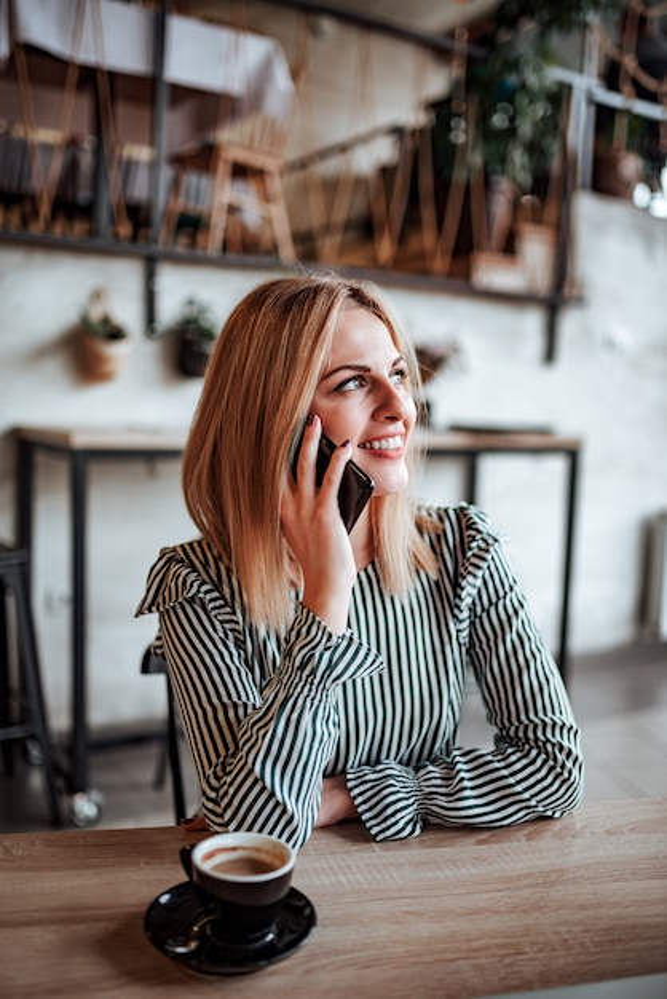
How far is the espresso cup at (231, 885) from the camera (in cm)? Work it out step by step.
Edge pixels: (180, 860), (295, 860)
Actual size ~ 8.9 cm
Size in the image = 295 - 180 = 115 px
Focal length ~ 910 px
Distance from the camera = focal length * actual size / size in the image = 910 * 8.9 / 115 = 70.4 cm
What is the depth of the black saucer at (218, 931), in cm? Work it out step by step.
Edge pixels: (143, 922), (311, 932)
Actual size ~ 13.2 cm
Size in the image = sqrt((311 - 143)**2 + (932 - 922)**2) = 168 px
Distance from the camera = focal length * actual size / size in the image = 910 * 13.2 / 168 = 71.5 cm
